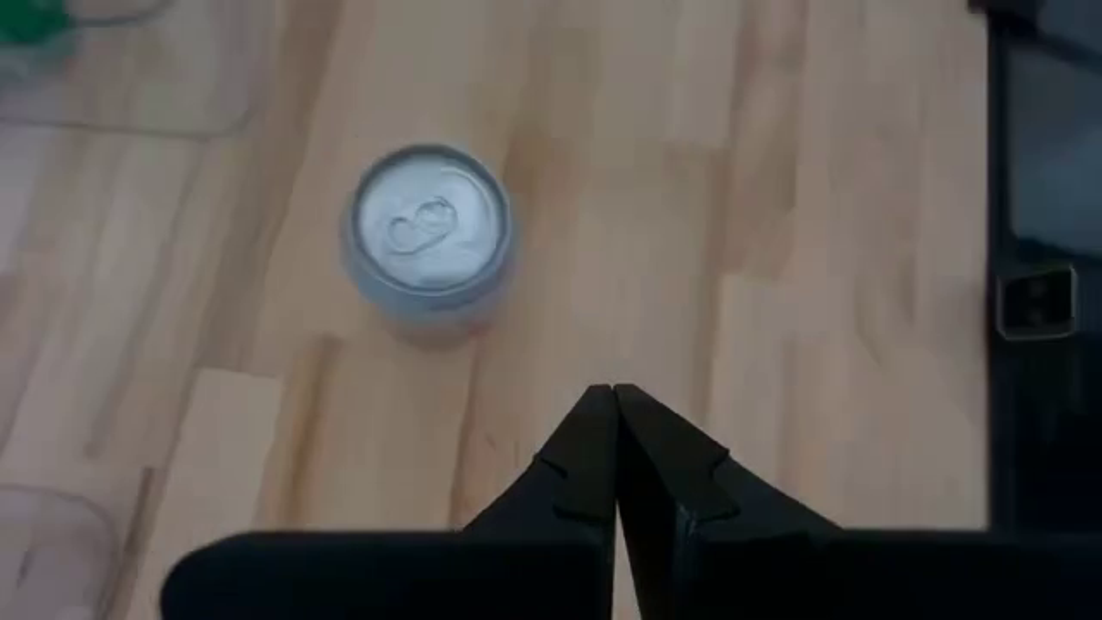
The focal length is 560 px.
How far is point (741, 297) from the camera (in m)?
0.343
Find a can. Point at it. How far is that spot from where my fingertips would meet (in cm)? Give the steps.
Where the fingertips would meet: pixel (606, 414), depth ≈ 11.0 cm
Can: pixel (426, 223), depth ≈ 18.9 cm
Ahead = object depth - fingertip depth = 18.9 - 11.0 = 7.9 cm
Right of the fingertips ≈ -5.4 cm
Down from the fingertips ≈ -5.1 cm
Total distance = √(ahead² + right² + down²) = √(7.9² + (-5.4)² + (-5.1)²) = 10.8 cm
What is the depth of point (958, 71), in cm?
40.6
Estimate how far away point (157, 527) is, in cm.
26.5
